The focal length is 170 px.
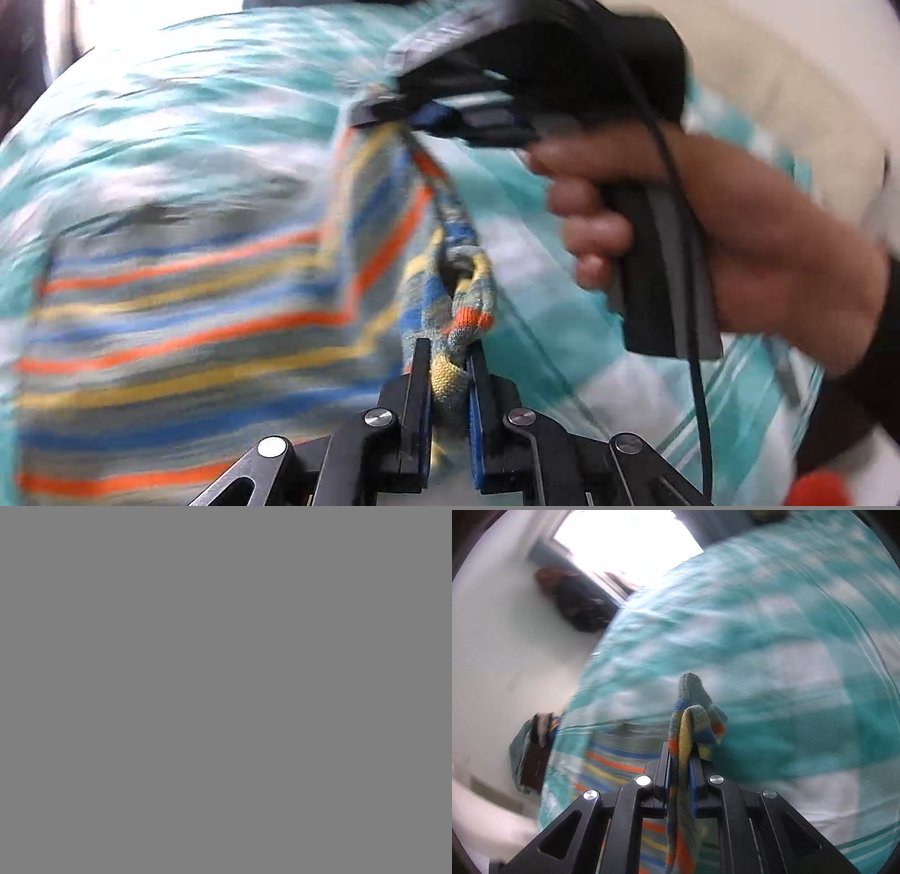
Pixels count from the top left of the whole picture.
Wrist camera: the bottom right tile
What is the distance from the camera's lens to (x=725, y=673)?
0.23 m

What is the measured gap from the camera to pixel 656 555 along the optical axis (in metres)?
1.91

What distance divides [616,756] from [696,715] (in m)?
0.23

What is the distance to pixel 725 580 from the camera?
40.1 cm

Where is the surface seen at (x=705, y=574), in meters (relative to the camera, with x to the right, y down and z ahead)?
(0.105, -0.487, 0.519)

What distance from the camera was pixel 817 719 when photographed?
0.420 ft

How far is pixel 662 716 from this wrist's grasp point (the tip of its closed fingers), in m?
0.13

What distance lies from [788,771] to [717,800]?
104 millimetres

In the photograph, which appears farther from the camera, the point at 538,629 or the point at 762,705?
the point at 538,629

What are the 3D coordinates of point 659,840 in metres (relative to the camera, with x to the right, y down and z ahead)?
(-0.022, 0.162, 0.155)

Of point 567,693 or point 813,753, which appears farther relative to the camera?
point 567,693

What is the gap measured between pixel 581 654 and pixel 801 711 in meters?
2.47

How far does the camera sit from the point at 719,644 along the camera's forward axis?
0.27 metres

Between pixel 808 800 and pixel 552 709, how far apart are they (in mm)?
2195

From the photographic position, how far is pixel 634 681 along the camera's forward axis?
374 mm

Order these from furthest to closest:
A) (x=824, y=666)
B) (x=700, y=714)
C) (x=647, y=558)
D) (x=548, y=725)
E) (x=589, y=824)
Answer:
1. (x=647, y=558)
2. (x=548, y=725)
3. (x=824, y=666)
4. (x=700, y=714)
5. (x=589, y=824)

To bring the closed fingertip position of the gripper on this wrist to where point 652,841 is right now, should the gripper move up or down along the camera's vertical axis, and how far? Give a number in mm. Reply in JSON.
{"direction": "down", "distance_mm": 133}

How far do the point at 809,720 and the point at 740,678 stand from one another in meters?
0.10

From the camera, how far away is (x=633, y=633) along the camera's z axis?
58.7 cm

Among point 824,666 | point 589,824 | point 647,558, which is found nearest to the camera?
point 589,824

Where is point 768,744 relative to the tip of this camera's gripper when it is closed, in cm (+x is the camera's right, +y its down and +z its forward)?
(8.8, 0.5, 2.2)

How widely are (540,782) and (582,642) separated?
187.3cm

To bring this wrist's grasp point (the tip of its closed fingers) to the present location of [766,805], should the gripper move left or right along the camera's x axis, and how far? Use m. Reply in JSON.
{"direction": "right", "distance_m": 0.035}

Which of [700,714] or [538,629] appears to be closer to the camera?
[700,714]

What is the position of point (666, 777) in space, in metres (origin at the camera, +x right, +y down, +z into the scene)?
(-0.006, 0.037, 0.079)

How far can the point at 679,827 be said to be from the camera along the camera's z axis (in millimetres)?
82

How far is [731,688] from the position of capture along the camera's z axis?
213 mm
